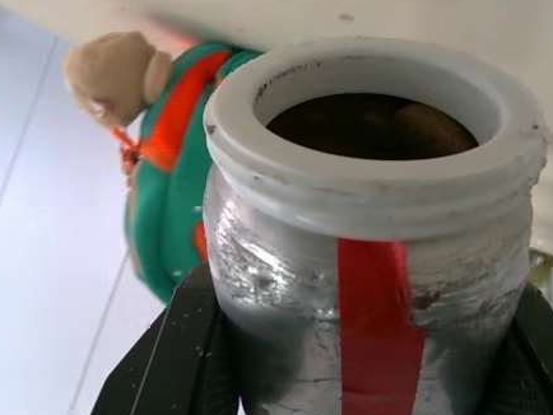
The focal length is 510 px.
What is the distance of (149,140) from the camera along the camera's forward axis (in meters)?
0.355

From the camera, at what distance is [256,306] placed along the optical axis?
6.5 cm

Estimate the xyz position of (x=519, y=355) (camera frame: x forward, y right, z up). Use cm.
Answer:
(6.5, 3.3, -2.0)

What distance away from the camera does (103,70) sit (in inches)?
13.45

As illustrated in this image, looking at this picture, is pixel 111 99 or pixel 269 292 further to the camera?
pixel 111 99

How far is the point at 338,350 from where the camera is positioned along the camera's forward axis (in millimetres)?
62

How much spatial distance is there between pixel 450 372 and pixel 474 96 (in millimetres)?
37

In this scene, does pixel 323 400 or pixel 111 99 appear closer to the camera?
pixel 323 400

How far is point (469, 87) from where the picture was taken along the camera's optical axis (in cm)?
6.6

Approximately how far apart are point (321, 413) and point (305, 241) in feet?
0.093

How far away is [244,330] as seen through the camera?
0.228 ft

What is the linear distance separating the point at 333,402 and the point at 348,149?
3.6 cm

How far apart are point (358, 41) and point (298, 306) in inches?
1.49

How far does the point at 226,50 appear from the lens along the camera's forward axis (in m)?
0.362

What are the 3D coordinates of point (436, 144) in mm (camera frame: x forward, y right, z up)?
(69, 22, 9)

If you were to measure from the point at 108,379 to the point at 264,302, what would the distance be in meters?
0.022

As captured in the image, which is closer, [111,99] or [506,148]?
[506,148]

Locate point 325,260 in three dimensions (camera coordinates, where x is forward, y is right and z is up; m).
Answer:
(0.057, 0.006, -0.006)

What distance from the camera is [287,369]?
0.067m

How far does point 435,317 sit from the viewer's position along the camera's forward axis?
0.058 metres

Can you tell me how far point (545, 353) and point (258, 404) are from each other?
0.042 meters
